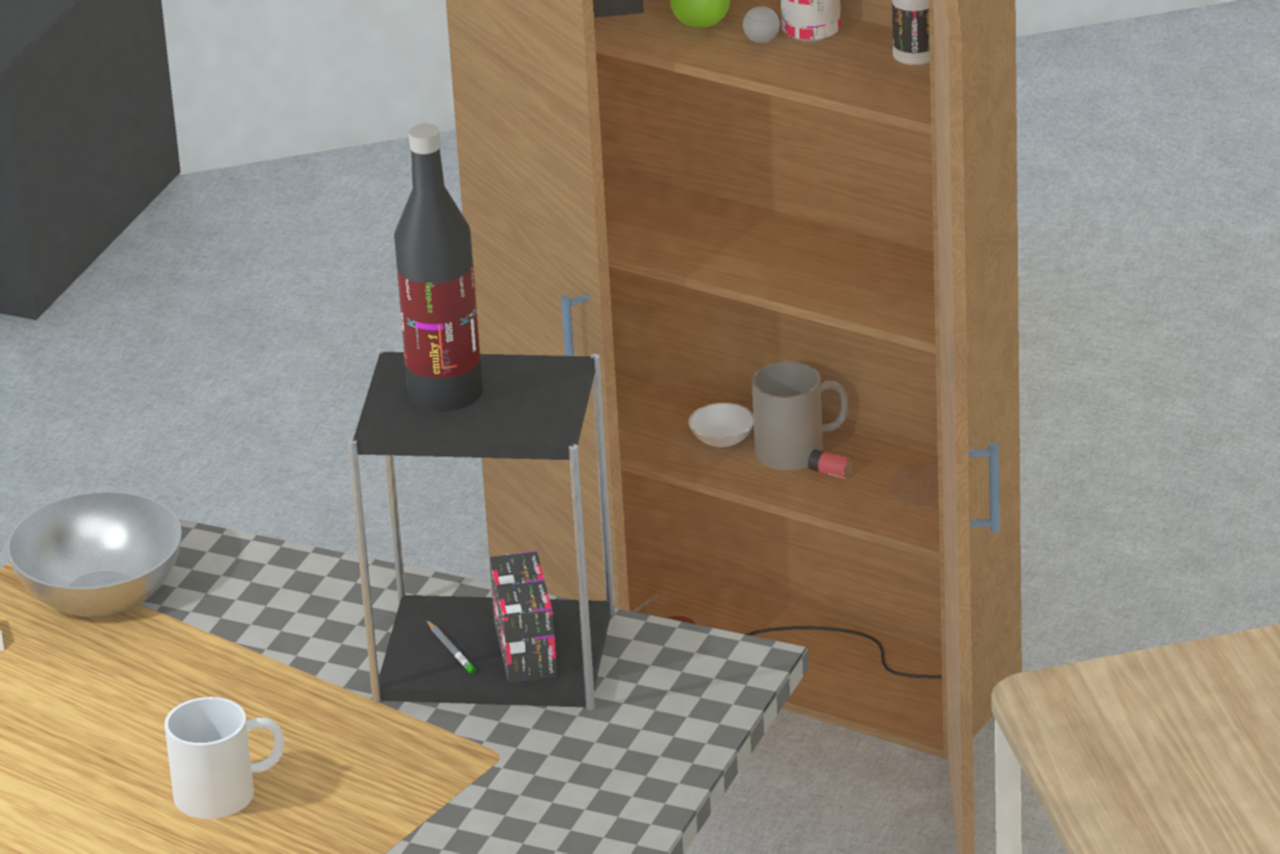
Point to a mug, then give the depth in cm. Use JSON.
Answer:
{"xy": [214, 756], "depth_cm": 500.6}

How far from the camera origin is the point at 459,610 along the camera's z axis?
5304mm

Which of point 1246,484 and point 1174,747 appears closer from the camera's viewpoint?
point 1174,747

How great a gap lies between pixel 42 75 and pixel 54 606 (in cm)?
195.3

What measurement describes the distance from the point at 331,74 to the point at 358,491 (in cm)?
258.0

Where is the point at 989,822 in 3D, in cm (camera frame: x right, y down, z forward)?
(42.5, 48.1, 615.0)

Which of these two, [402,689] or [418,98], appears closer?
[402,689]

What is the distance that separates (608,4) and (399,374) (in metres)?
1.025

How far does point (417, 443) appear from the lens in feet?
16.478

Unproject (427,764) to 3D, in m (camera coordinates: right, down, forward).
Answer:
(-0.214, 0.341, 5.105)

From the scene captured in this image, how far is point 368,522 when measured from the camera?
6.770m

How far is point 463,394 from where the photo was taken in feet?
16.615

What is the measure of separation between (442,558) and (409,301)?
1.706 metres

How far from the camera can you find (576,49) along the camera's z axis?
580.0 centimetres

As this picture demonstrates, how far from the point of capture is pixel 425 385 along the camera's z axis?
505.6 centimetres

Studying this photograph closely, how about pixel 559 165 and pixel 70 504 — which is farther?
pixel 559 165

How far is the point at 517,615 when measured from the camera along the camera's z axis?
5.145 m

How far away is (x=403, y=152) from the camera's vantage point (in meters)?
7.612

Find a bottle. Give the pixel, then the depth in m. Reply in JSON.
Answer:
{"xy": [436, 286], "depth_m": 4.989}
